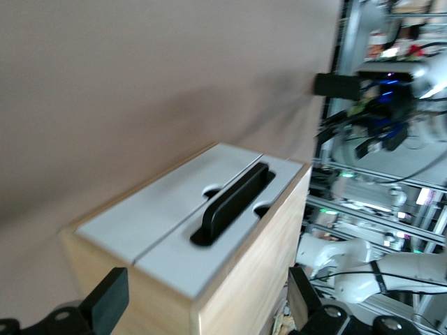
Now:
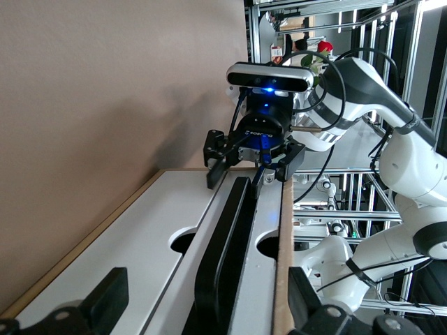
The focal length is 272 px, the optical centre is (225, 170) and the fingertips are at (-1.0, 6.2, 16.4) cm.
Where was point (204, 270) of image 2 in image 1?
[211, 207]
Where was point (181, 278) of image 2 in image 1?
[201, 211]
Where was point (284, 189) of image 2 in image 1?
[294, 179]
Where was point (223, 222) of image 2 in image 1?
[234, 186]
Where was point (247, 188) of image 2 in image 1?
[263, 170]
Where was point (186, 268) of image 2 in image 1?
[206, 207]
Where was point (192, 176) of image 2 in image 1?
[236, 151]
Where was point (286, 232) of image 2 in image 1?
[277, 205]
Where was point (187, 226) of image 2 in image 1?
[217, 183]
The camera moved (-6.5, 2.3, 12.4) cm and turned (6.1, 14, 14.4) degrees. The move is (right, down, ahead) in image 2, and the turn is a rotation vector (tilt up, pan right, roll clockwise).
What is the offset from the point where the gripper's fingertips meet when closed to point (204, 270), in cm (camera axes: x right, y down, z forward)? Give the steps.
In image 1: (211, 207)
Lens distortion: small
Without the rotation = (211, 207) rotated by (-6.1, -14, -14.4) degrees = (156, 250)
Shift in x = 156 - 204 = -48 px
Pixels from centre = 156 - 225 = -69 px
Depth = (focal length * move right - pixels from centre * move ahead) / shift = (272 * (-6.5) - (-69) * 12.4) / (-48) = (-1768 - (-855.6)) / (-48) = -912.4 / (-48) = 19.0 cm
Right of the camera = (x - centre x) * depth / focal length = (204 - 225) * 19.0 / 272 = -1.5 cm
Down from the camera = (y - centre y) * depth / focal length = (270 - 170) * 19.0 / 272 = 7.0 cm
Offset = (right, down, depth) - fingertips = (-1.5, 7.0, 19.0) - (-1.0, 6.2, 16.4) = (-0.5, 0.8, 2.6) cm
Would the fingertips close on that exact spot? no
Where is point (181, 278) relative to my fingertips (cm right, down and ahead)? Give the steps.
In image 1: (201, 211)
Lens distortion: small
Without the rotation = (201, 211) rotated by (-6.1, -14, -14.4) degrees = (146, 258)
Shift in x = 146 - 181 = -35 px
Pixels from centre = 146 - 225 = -79 px
Depth = (focal length * move right - pixels from centre * move ahead) / shift = (272 * (-6.5) - (-79) * 12.4) / (-35) = (-1768 - (-979.6)) / (-35) = -788.4 / (-35) = 22.5 cm
Right of the camera = (x - centre x) * depth / focal length = (181 - 225) * 22.5 / 272 = -3.6 cm
Down from the camera = (y - centre y) * depth / focal length = (278 - 170) * 22.5 / 272 = 8.9 cm
Offset = (right, down, depth) - fingertips = (-3.6, 8.9, 22.5) - (-1.0, 6.2, 16.4) = (-2.6, 2.7, 6.1) cm
Would the fingertips close on that exact spot? no
